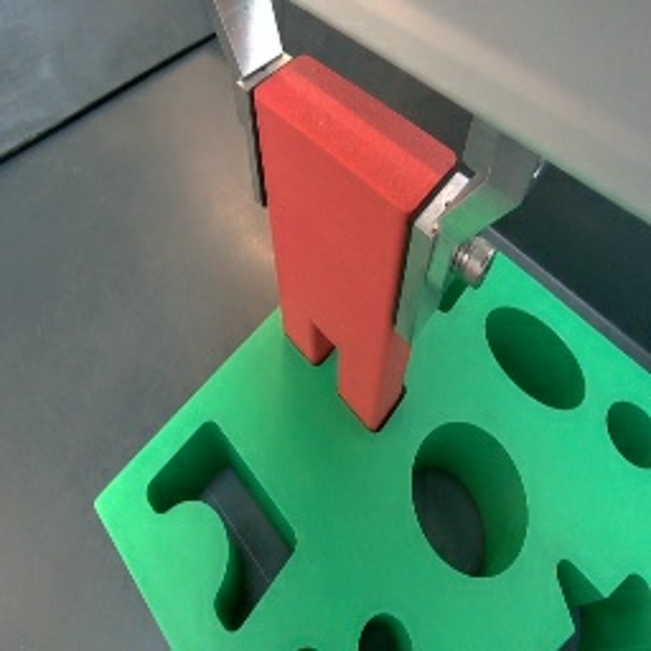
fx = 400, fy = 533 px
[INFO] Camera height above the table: 223 millimeters
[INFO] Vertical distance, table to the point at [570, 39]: 193 millimeters
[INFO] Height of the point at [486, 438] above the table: 44 millimeters
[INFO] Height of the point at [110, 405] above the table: 0 millimeters
